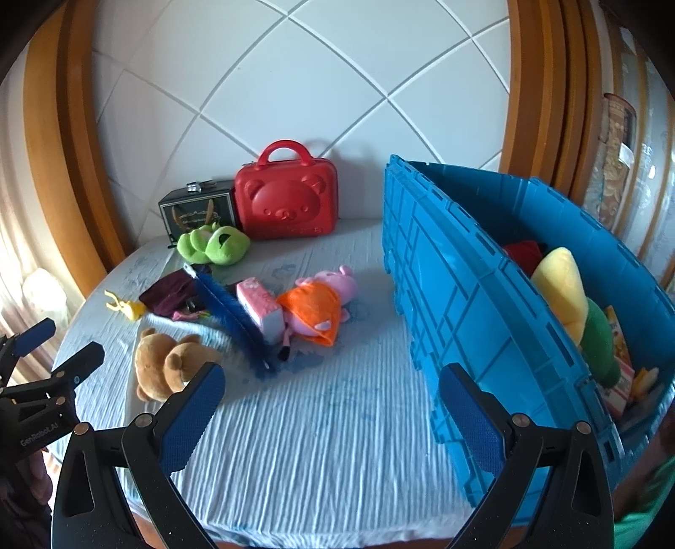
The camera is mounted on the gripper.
1. Range to the point at (329, 226)? Give it in meters.
0.740 m.
2. closest to cam between the point at (554, 277) and the point at (208, 286)?
The point at (554, 277).
3. what's the gap in depth from the point at (253, 381) to the point at (387, 229)
Give it in meters.
0.073 m.
4. Along the viewing direction, how far away is the point at (427, 132)? Give it in meters.
0.685 m.
5. How far from the camera would you say the point at (171, 187) is? Give it in meters.
0.729 m.
